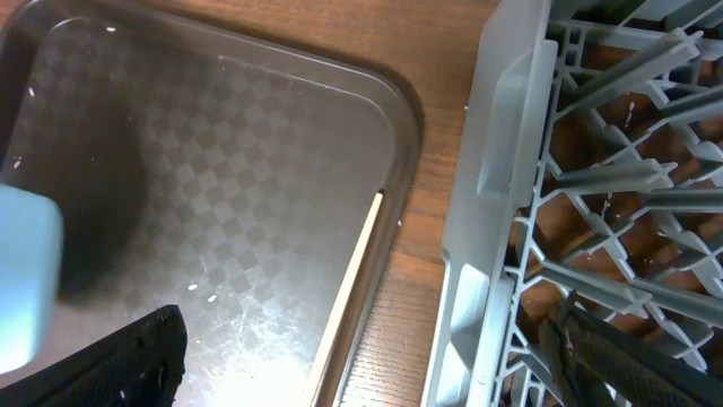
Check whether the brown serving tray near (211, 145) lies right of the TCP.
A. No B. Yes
A
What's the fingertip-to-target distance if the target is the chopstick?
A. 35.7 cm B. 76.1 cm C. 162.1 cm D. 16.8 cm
D
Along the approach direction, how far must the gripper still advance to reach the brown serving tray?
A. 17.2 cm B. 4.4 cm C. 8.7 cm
A
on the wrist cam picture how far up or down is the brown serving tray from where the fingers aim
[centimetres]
up by 0.2 cm
